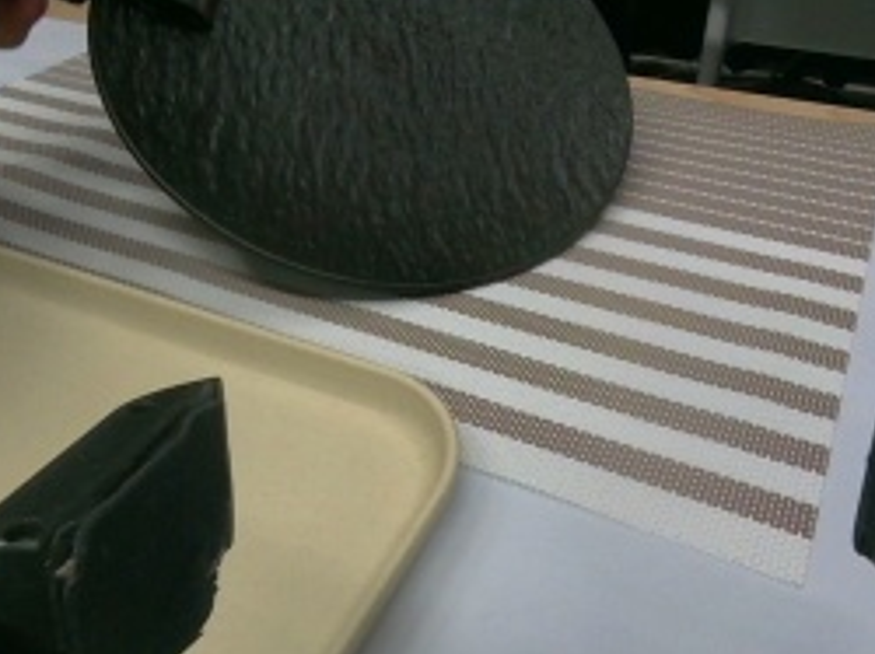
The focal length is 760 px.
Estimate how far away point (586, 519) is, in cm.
19.2
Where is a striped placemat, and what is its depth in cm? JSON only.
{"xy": [635, 372], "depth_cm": 23.2}
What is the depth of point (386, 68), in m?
0.295
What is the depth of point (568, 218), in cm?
28.9
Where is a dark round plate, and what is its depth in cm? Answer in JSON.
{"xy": [383, 127], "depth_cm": 28.5}
